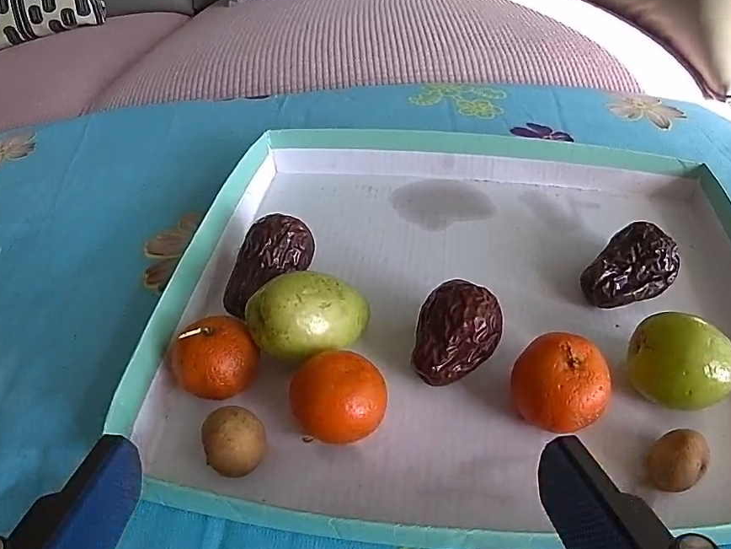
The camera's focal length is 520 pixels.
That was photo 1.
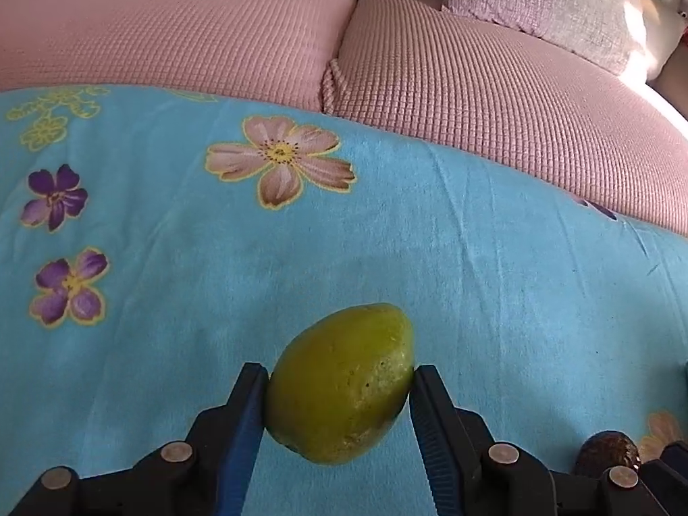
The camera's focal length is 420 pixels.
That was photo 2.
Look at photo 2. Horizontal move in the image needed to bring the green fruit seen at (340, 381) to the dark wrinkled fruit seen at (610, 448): right.
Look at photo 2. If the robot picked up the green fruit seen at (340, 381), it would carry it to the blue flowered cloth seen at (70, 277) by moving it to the left in the frame.
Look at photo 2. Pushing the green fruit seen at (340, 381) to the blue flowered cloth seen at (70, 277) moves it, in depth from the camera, farther
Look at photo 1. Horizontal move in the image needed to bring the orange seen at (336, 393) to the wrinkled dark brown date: right.
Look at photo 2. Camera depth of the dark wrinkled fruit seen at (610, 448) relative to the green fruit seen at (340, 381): farther.
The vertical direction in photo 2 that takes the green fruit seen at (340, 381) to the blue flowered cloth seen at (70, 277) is up.
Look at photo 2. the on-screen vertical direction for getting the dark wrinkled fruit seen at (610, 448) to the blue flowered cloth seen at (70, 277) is up
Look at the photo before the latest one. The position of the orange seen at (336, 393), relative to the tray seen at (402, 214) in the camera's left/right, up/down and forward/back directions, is 3.7 centimetres left, 8.0 centimetres down and 11.2 centimetres back.
